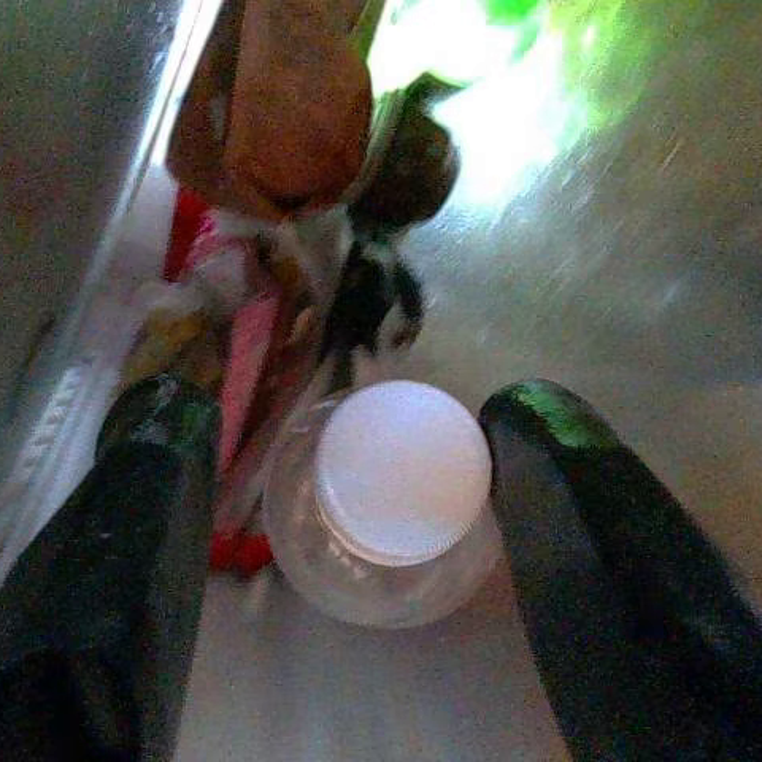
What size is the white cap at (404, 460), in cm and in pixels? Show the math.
True size ~ 2.9 cm
Edge pixels: (404, 381), (404, 565)
Size in pixels = 565 - 381 = 184 px
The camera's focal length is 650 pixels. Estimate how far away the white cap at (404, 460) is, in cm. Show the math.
Depth = focal length * true size / size in pixels = 650 * 2.9 / 184 = 10.2 cm
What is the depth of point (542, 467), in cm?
8.3
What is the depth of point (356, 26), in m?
0.258
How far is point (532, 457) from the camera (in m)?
0.087
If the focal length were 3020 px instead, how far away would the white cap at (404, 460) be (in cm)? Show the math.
Depth = focal length * true size / size in pixels = 3020 * 2.9 / 184 = 47.6 cm
